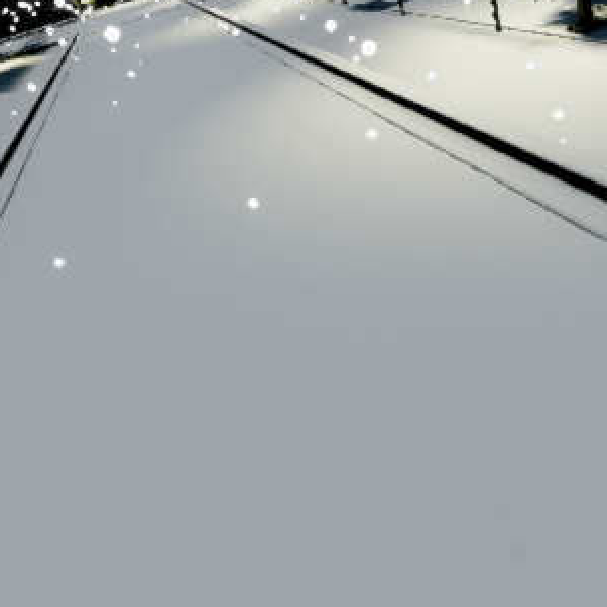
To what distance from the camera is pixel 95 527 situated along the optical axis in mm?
4604

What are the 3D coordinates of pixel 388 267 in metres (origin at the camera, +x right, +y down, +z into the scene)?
(0.85, -0.38, 6.33)

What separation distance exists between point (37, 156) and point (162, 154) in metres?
4.44

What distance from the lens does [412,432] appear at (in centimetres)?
441

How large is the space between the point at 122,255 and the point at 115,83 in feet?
48.1

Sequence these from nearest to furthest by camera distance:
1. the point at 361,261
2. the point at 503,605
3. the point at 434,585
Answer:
the point at 503,605, the point at 434,585, the point at 361,261

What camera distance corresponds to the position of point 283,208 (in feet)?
27.3

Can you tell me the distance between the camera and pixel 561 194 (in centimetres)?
635

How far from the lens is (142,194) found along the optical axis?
10444mm

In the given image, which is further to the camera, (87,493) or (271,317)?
(271,317)

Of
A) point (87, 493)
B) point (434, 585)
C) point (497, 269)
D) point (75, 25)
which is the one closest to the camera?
point (434, 585)

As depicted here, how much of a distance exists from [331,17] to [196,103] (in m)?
7.90

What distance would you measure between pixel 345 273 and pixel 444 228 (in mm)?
1168

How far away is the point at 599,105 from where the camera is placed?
26.4 ft

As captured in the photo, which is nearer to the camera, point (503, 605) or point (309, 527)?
point (503, 605)

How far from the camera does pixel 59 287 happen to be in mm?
8237

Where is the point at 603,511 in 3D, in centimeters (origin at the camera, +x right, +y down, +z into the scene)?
(164, 112, 352)

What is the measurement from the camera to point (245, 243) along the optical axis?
7768 millimetres

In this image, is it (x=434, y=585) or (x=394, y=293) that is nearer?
(x=434, y=585)

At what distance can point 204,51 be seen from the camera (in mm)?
22035

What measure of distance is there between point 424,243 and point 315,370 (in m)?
2.03

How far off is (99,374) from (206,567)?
2727 millimetres

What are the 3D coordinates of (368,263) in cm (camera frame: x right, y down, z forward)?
(67, -43, 651)
